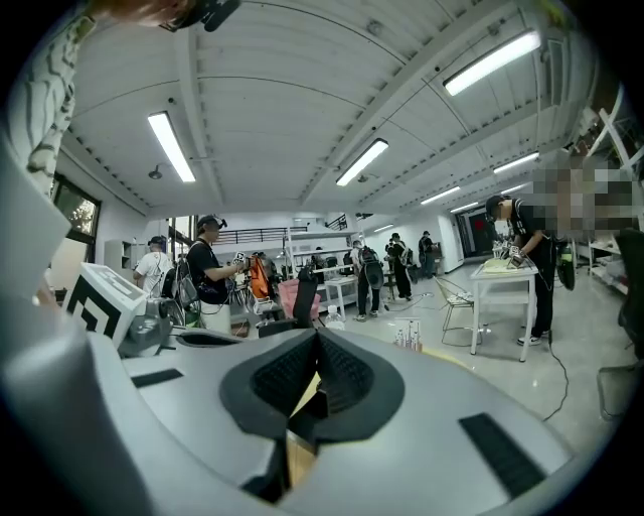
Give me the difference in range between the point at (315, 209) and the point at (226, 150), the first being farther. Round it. 218 centimeters.
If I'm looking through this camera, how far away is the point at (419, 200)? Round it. 431 centimeters.
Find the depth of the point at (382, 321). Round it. 233 centimeters.
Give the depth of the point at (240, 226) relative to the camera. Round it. 489 centimeters.
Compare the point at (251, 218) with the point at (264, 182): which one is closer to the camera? The point at (264, 182).
